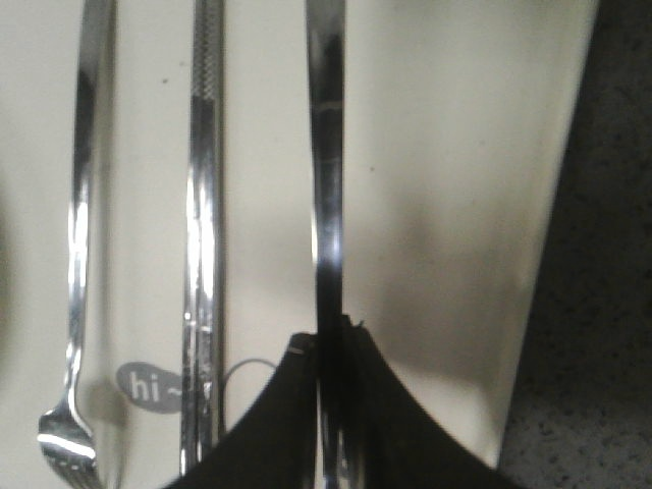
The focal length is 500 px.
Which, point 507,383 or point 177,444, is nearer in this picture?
point 507,383

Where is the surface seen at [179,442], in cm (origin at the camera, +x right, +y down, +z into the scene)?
(-5.0, 7.4, 17.7)

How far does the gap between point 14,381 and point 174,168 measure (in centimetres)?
11.3

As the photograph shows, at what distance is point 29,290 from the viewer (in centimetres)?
18.6

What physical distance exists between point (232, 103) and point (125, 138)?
4.0 centimetres

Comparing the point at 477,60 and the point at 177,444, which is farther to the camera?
the point at 177,444

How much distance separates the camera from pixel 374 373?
0.300 ft

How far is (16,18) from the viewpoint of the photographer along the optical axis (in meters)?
0.17

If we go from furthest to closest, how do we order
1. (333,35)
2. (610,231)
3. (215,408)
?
(215,408) → (610,231) → (333,35)

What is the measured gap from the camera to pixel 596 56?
0.12 metres

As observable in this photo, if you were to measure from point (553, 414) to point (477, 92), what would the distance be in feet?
0.29

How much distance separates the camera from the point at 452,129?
5.18 inches

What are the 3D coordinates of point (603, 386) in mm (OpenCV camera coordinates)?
(74, 40, 133)

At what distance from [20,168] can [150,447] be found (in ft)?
0.36

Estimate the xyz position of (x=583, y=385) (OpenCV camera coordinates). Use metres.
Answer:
(0.069, 0.041, 0.135)

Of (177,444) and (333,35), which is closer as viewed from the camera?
(333,35)

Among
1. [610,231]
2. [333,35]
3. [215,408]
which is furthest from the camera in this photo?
[215,408]

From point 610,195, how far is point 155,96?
5.18 inches

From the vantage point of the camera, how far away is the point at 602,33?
0.390ft

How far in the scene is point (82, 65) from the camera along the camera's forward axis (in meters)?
0.16

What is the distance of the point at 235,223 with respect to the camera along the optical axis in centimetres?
15.7

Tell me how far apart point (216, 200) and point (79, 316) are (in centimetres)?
7.0

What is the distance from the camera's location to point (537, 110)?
0.404 ft
